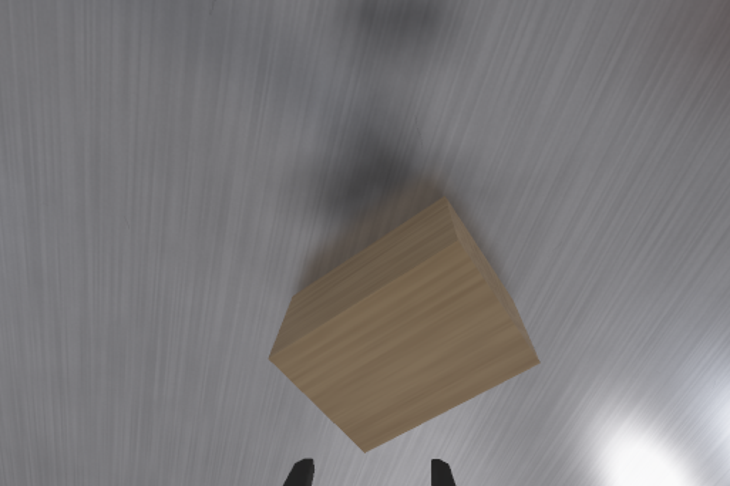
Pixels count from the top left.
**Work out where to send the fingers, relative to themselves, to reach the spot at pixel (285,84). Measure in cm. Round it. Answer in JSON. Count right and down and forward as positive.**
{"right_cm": -3, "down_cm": -8, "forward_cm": 6}

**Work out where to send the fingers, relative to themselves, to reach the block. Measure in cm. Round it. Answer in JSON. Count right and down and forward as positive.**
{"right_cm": 1, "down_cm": -2, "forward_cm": 3}

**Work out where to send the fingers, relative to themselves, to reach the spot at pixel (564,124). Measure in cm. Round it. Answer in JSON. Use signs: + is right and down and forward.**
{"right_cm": 5, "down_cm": -6, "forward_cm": 7}

